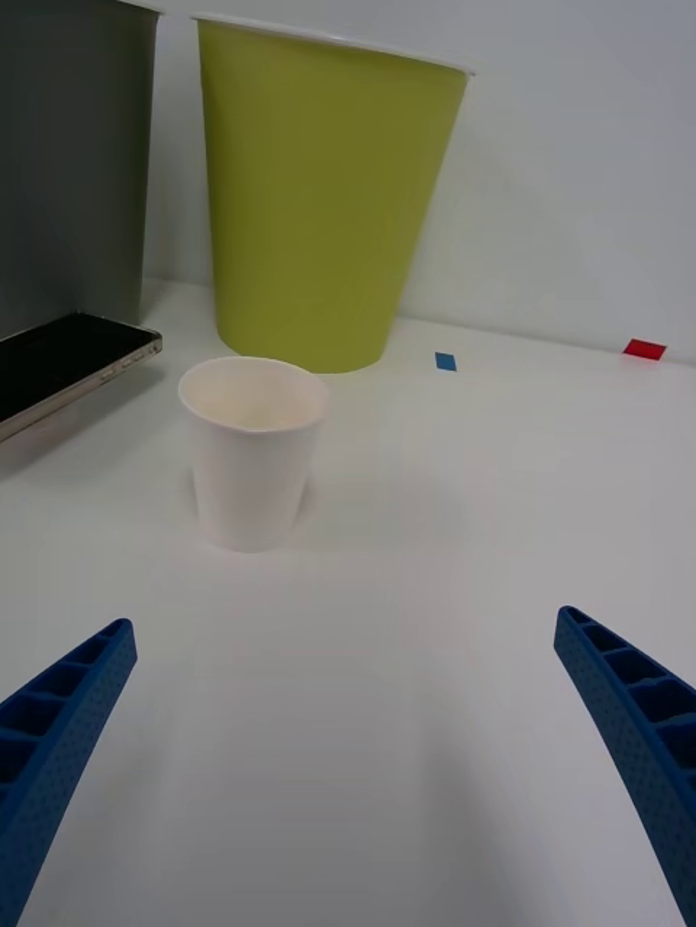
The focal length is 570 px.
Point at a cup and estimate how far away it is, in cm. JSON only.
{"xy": [253, 451], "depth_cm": 25.1}
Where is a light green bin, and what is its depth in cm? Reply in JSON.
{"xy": [319, 203], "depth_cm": 39.3}
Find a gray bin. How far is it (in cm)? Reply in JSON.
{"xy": [73, 161], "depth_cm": 36.5}
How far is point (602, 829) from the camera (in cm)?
21.1
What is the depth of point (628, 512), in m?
0.386
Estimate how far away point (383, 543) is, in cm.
32.1
